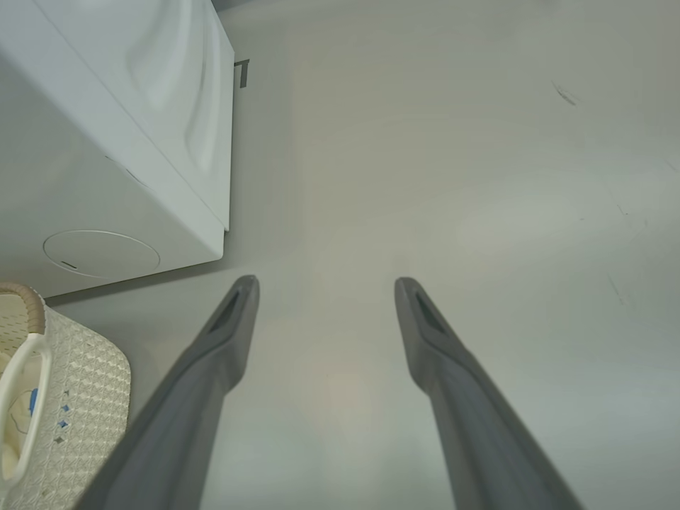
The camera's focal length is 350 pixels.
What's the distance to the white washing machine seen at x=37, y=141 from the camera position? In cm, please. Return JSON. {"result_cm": 23.7}
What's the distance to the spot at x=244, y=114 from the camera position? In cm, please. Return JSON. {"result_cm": 61.0}
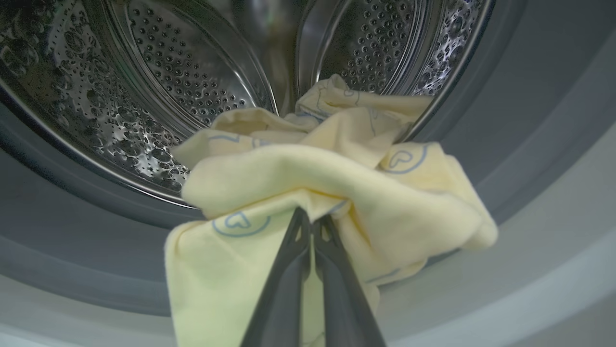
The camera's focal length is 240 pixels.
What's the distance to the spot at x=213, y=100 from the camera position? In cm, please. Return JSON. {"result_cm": 40.9}
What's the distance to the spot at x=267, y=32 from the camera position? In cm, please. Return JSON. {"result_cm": 35.7}
